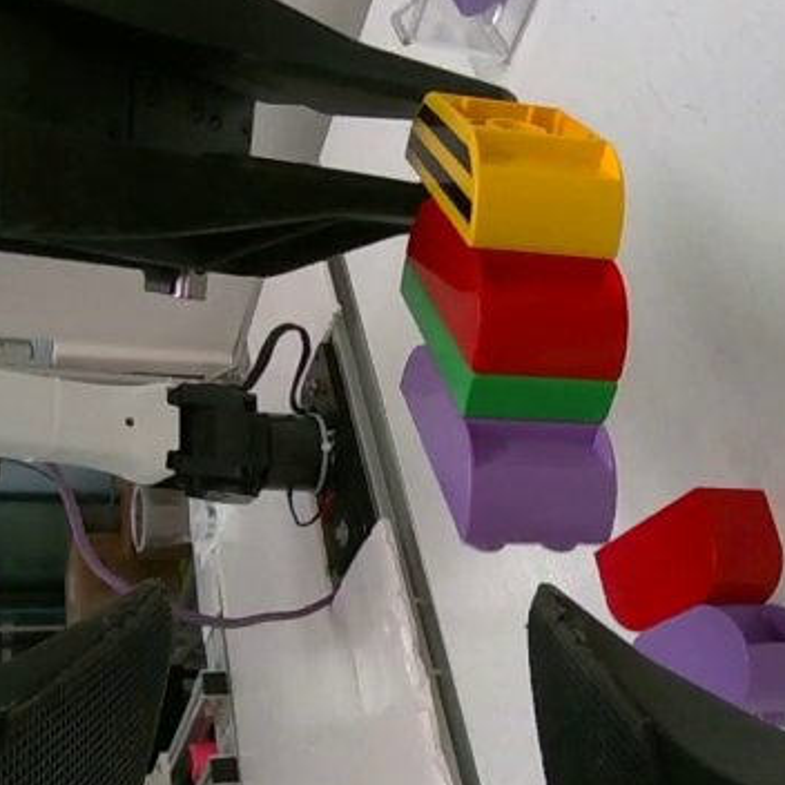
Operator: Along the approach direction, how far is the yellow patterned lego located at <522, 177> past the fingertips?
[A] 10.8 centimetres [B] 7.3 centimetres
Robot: [B]
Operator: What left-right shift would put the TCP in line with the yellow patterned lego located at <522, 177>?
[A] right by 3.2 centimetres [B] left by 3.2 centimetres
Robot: [A]
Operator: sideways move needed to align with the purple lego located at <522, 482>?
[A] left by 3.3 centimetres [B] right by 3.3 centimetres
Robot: [B]
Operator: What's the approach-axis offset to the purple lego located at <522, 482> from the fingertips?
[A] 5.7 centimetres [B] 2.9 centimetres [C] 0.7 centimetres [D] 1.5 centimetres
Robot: [B]
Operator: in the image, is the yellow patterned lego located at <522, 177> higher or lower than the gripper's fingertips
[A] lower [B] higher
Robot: [B]
